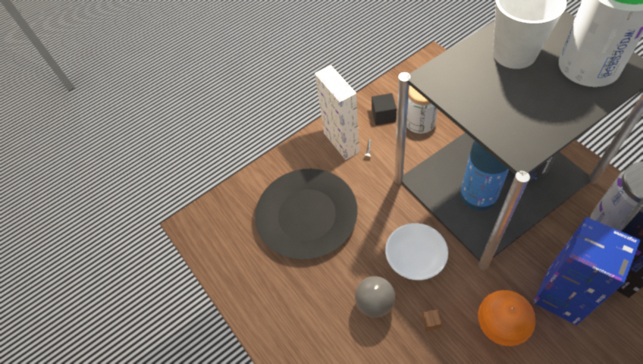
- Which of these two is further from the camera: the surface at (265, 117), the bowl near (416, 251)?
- the surface at (265, 117)
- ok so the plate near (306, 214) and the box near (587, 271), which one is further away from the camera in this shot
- the plate
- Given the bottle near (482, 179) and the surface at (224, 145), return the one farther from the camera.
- the surface at (224, 145)
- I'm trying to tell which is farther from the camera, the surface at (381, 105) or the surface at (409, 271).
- the surface at (381, 105)
